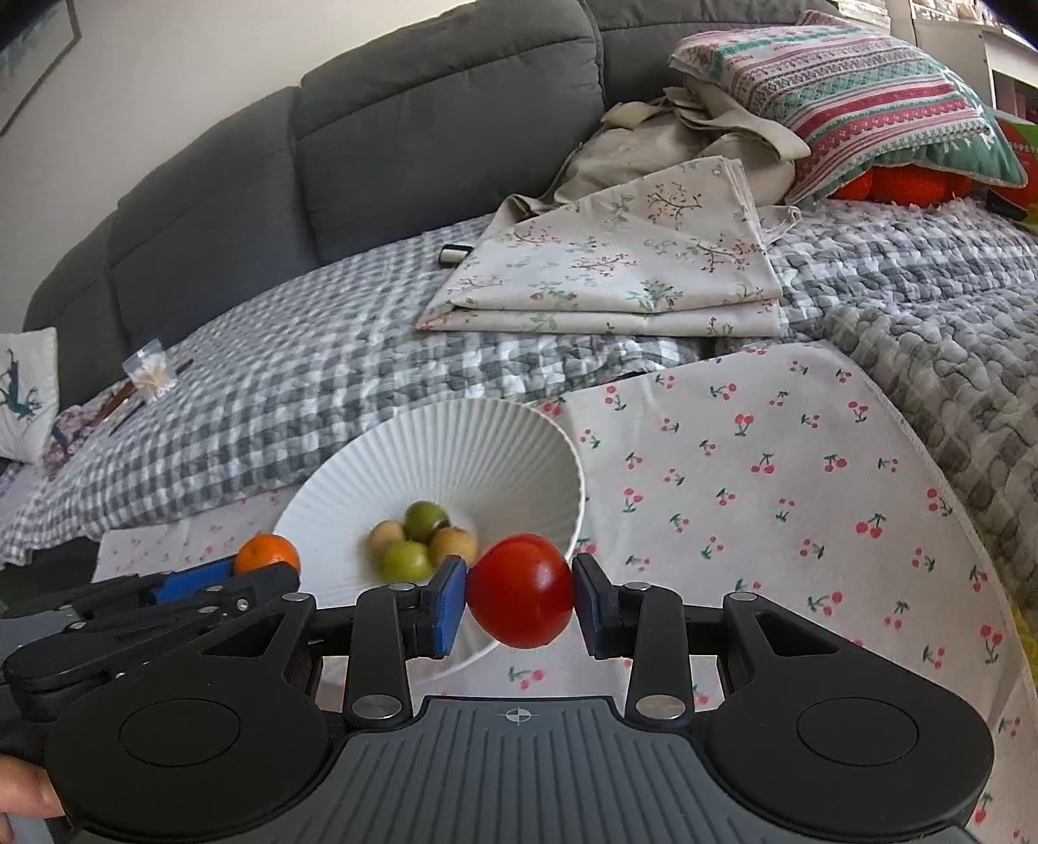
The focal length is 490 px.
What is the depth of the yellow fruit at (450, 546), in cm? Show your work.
Actual size ≈ 2.8 cm
Endpoints: (429, 547), (477, 546)
Apparent size = √((477 − 429)² + (547 − 546)²) = 48 px
Distance = focal length × actual size / apparent size = 490 × 2.8 / 48 = 28.6 cm
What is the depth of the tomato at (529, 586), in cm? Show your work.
Actual size ≈ 3.0 cm
Endpoints: (483, 627), (563, 558)
Apparent size = √((563 − 483)² + (627 − 558)²) = 106 px
Distance = focal length × actual size / apparent size = 490 × 3.0 / 106 = 13.9 cm
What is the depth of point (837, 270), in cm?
33.4
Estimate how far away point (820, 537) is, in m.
0.215
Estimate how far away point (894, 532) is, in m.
0.191
